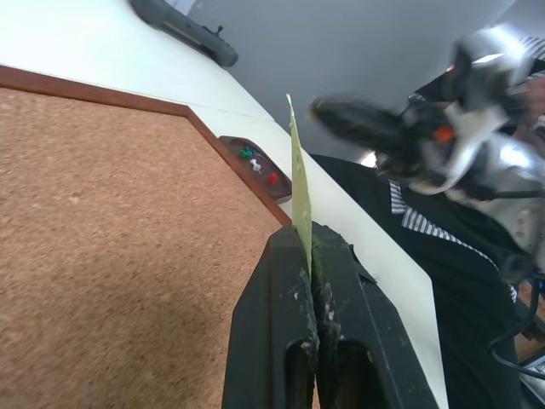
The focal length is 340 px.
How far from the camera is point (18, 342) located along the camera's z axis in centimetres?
10.0

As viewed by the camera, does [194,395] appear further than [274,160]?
No

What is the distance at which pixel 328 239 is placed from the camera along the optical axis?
79 millimetres

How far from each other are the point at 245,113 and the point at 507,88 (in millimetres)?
378

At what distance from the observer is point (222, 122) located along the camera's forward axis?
416 millimetres

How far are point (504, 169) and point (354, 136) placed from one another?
0.122m

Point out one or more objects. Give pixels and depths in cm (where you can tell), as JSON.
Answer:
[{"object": "tray", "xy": [243, 145], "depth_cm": 37.4}, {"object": "note", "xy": [298, 178]}]

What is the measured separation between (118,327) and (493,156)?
0.897 feet

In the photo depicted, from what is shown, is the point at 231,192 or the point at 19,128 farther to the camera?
the point at 231,192

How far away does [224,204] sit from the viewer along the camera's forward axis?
0.805 feet

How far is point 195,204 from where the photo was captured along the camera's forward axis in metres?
0.218

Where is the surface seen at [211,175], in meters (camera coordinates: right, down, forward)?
(-0.048, -0.026, 0.265)

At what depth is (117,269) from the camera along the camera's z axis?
142 mm

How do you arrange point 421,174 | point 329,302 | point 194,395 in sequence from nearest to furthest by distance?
point 329,302
point 194,395
point 421,174

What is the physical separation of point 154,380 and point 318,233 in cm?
8.6

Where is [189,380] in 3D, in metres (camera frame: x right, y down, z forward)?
(-0.032, 0.067, 0.128)

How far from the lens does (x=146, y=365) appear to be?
0.121 meters

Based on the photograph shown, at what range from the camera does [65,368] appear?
0.340 feet
